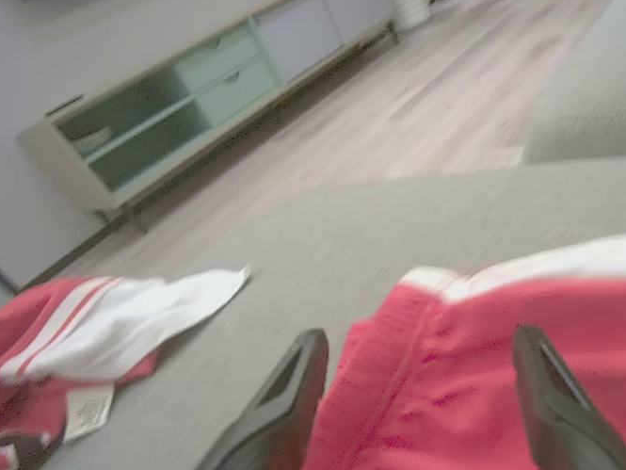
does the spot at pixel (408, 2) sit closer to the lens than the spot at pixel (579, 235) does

no

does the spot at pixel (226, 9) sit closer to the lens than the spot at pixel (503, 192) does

no

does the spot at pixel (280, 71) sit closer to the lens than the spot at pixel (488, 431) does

no

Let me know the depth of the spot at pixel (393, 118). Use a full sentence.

Along the camera's viewing axis, the spot at pixel (393, 118) is 6.0 ft out.

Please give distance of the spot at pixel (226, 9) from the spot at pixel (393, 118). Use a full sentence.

The segment joining the spot at pixel (226, 9) and the spot at pixel (393, 118) has a length of 4.3 ft.

